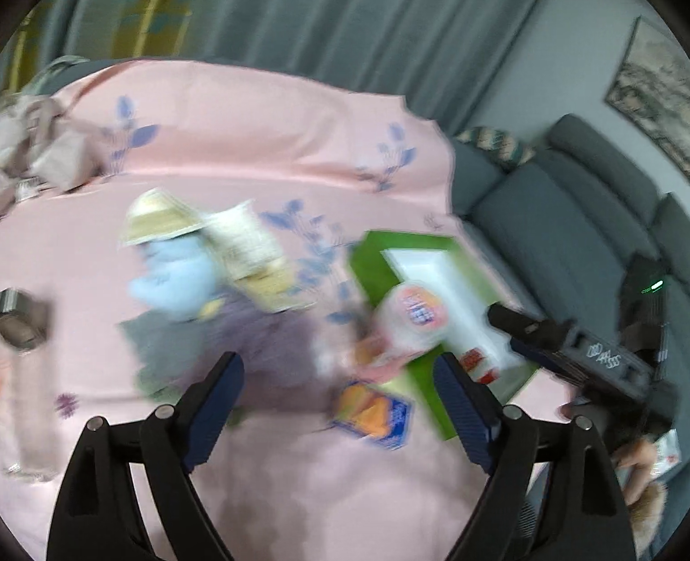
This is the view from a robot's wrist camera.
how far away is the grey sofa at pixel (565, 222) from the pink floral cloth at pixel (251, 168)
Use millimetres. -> I get 907 millimetres.
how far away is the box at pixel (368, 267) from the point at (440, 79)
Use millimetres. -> I get 1185 millimetres.
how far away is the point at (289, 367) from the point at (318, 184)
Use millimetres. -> I get 432 millimetres.
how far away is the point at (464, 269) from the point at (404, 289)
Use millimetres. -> I get 252 millimetres.
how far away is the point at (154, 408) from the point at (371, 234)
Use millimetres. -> I get 305 millimetres.
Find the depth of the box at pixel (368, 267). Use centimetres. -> About 35.1 centimetres from the camera.
